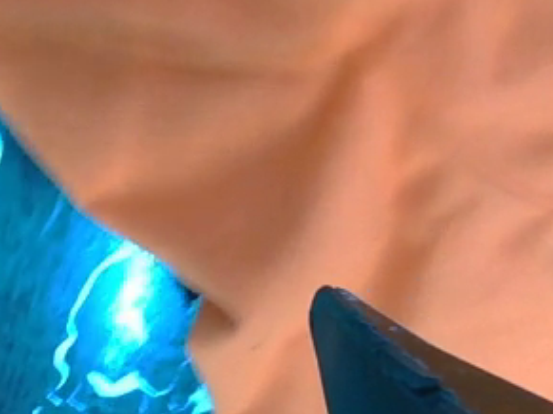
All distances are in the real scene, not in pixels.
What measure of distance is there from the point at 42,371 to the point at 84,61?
9.2cm

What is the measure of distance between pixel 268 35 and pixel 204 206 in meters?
0.046

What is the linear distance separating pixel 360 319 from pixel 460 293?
10.1 cm

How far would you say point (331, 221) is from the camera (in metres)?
0.200

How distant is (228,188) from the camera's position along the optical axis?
19.4cm

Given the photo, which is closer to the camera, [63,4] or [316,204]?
[63,4]

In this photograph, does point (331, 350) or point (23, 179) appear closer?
point (331, 350)

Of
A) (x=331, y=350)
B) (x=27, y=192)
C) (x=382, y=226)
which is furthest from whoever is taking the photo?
(x=382, y=226)

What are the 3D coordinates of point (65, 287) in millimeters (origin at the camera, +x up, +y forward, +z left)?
(-22, 199, 58)

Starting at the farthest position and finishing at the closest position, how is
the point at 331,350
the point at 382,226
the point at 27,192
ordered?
1. the point at 382,226
2. the point at 27,192
3. the point at 331,350

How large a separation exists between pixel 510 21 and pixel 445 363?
11.8 centimetres

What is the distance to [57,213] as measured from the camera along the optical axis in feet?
0.622

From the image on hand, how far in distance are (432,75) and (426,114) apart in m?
0.010

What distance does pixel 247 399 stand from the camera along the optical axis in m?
0.219

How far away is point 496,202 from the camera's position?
0.211 meters

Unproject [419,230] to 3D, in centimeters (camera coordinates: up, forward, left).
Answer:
(-0.6, 21.0, -3.8)

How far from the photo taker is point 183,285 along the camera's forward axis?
0.207 metres

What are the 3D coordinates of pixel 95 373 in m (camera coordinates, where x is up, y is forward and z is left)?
(-0.049, 0.211, 0.053)

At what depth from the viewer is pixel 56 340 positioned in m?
0.204

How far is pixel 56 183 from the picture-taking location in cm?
18.6

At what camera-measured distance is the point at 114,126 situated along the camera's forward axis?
181 mm

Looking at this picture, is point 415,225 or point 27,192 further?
point 415,225

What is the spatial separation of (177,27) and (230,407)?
11.2cm
